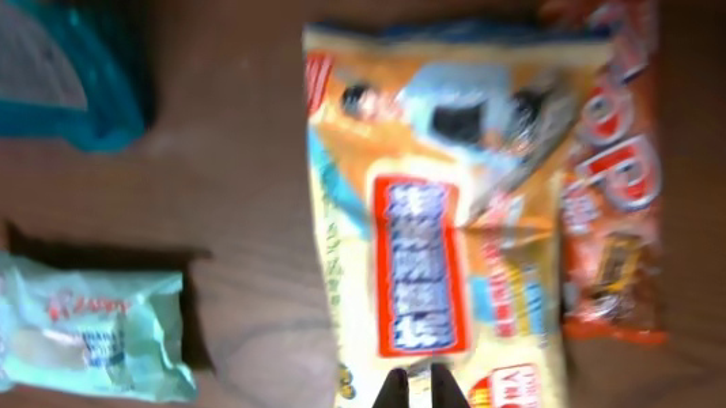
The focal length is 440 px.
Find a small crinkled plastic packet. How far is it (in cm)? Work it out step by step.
Position in the image: (76, 328)
Edges: (81, 394), (89, 271)
Size in pixels = √((89 - 81)² + (394 - 271)²) = 123 px
Real size ≈ 6.5 cm
Distance = focal length × real size / size in pixels = 440 × 6.5 / 123 = 23.3 cm
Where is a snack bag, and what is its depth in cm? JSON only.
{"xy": [445, 101], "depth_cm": 19.3}
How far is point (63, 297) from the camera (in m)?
0.222
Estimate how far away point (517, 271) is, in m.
0.205
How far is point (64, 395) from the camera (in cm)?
26.6
